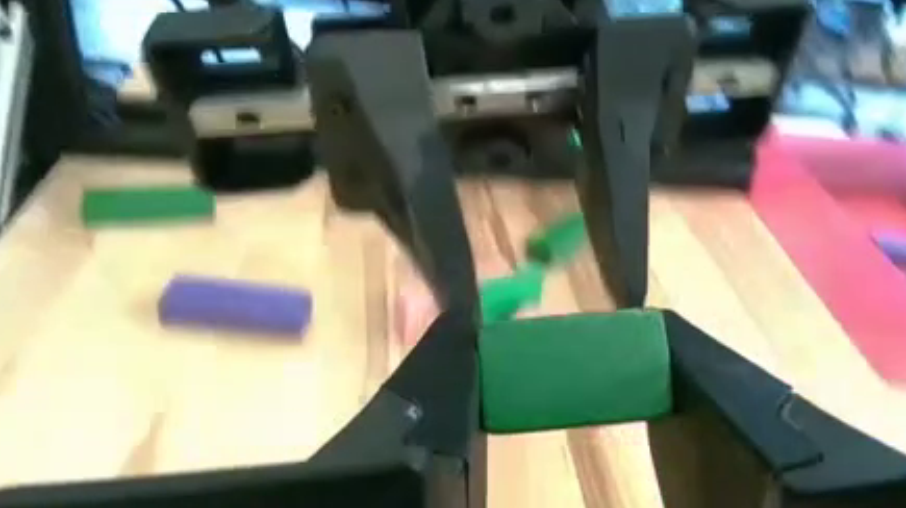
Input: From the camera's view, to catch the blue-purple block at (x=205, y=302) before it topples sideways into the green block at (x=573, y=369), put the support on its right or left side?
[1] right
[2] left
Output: 1
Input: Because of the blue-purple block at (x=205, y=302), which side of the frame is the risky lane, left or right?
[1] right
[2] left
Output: 2
